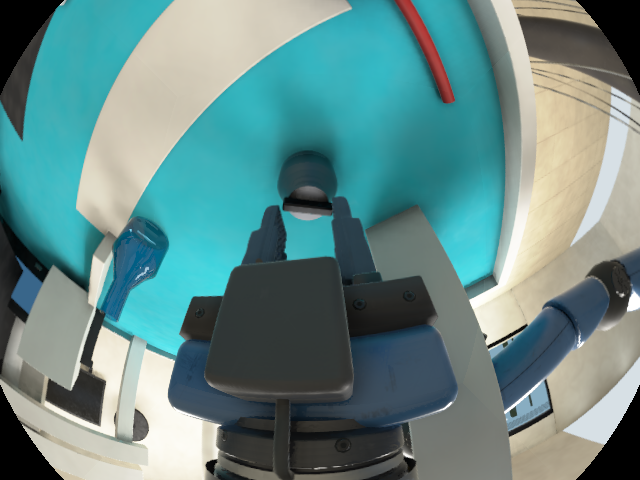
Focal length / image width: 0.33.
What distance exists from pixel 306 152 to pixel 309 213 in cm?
5.7

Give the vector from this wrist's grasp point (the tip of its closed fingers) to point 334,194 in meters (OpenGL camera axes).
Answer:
(0.021, 0.021, -0.018)

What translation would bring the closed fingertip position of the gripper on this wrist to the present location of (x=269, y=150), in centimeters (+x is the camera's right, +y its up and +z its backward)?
(-3.5, 6.1, -1.3)

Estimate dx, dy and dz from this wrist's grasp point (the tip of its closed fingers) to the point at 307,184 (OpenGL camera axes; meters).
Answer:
(0.000, 0.023, 0.008)

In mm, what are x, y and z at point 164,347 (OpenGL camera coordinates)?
(-698, -483, -683)

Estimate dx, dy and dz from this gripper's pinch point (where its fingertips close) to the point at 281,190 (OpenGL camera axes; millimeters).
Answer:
(-22, 23, -10)

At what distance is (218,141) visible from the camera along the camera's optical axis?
0.158 meters

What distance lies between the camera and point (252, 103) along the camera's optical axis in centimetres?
13.9

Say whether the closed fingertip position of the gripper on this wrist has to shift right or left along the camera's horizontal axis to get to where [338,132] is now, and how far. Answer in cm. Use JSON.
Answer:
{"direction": "right", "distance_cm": 2.5}

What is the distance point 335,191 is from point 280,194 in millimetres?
46

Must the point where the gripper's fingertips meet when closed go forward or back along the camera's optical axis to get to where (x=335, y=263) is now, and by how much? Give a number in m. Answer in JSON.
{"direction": "back", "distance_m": 0.102}

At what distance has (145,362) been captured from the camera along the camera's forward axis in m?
2.320

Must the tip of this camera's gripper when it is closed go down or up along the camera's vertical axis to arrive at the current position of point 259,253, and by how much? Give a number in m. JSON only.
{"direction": "down", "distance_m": 0.025}

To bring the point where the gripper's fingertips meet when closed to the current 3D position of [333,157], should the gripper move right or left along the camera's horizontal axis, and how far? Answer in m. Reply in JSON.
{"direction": "right", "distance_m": 0.021}

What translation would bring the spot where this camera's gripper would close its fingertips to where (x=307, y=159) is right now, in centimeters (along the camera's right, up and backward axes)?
(-0.1, 4.6, -0.2)

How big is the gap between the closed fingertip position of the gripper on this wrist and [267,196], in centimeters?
7.0

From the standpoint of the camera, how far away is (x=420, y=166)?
0.613 feet

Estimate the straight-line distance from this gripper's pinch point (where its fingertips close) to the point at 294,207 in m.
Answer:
0.013

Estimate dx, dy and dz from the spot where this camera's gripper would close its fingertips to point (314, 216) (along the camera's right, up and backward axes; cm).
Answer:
(0.5, 0.1, -1.1)
